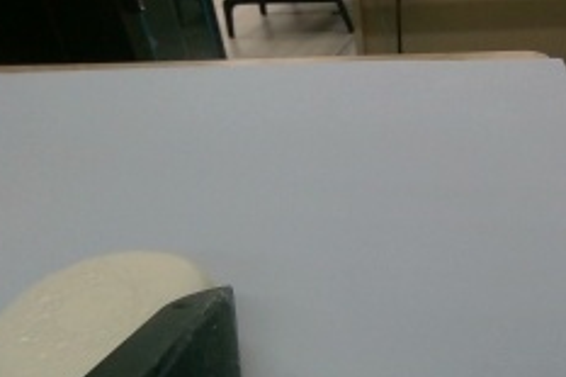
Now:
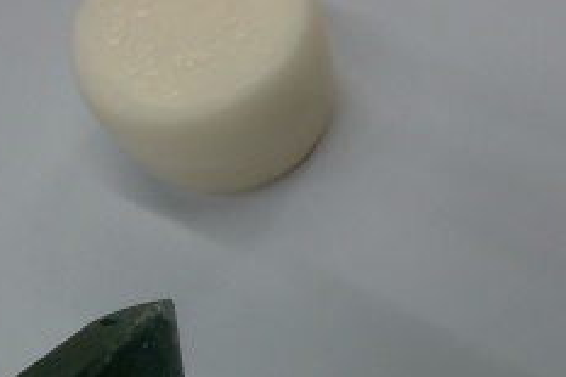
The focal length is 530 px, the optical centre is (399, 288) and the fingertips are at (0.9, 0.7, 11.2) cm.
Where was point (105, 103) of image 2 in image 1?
out of view
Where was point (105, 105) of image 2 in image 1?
out of view
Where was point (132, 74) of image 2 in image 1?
[41, 358]
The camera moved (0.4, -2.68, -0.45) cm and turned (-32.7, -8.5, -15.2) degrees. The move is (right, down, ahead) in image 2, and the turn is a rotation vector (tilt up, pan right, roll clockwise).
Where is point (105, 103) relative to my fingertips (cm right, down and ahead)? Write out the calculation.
In image 1: out of view, so can't triangulate
Depth by eye ≈ 12.5 cm
Right of the camera = (x − centre x) × depth / focal length = (105 − 399) × 12.5 / 530 = -6.9 cm
Down from the camera = (y − centre y) × depth / focal length = (103 − 288) × 12.5 / 530 = -4.4 cm
Offset = (right, down, depth) − fingertips = (-6.9, -4.4, 12.5) − (0.9, 0.7, 11.2) = (-7.8, -5.1, 1.3) cm
Would the fingertips close on that exact spot? no
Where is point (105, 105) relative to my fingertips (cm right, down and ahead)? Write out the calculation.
In image 1: out of view, so can't triangulate
Depth by eye ≈ 12.5 cm
Right of the camera = (x − centre x) × depth / focal length = (105 − 399) × 12.5 / 530 = -6.9 cm
Down from the camera = (y − centre y) × depth / focal length = (105 − 288) × 12.5 / 530 = -4.3 cm
Offset = (right, down, depth) − fingertips = (-6.9, -4.3, 12.5) − (0.9, 0.7, 11.2) = (-7.8, -5.0, 1.3) cm
Would the fingertips close on that exact spot? no
